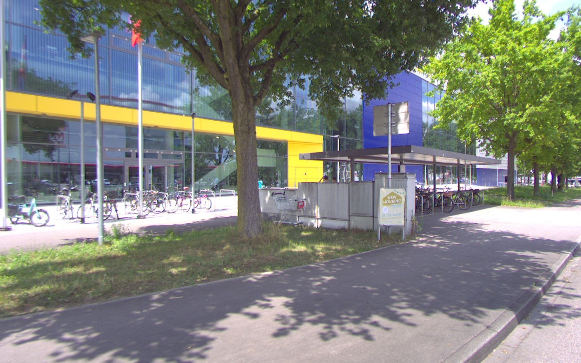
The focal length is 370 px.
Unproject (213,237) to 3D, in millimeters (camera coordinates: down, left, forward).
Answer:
(1309, 1847, 9076)

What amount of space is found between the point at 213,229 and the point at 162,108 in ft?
46.4

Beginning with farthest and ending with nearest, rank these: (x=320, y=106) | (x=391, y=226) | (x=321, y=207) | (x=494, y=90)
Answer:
(x=494, y=90) → (x=320, y=106) → (x=321, y=207) → (x=391, y=226)

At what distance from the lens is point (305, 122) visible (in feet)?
164

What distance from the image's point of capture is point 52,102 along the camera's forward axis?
18.6m

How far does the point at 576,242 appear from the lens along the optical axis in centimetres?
858

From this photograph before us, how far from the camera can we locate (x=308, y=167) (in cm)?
3392

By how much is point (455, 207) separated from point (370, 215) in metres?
10.5

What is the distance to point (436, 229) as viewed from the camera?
34.4ft

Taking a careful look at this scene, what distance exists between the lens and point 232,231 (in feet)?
25.6

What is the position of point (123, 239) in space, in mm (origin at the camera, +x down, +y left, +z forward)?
(1259, 3734, 8536)

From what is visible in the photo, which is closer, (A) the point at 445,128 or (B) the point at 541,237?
(B) the point at 541,237

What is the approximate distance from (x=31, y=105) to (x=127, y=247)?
14039 mm

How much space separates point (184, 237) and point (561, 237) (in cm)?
967

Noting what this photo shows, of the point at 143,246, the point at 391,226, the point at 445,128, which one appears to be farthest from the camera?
the point at 445,128

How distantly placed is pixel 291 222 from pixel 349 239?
386 cm

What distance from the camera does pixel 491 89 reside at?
22.5 meters

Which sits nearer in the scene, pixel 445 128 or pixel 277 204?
pixel 277 204

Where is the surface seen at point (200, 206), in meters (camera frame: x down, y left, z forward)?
(1.20, 4.45, 18.72)

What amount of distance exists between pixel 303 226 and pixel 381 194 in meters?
3.49

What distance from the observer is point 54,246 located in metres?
7.80

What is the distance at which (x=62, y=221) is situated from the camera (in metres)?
13.3

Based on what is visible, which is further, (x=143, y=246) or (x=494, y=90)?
(x=494, y=90)
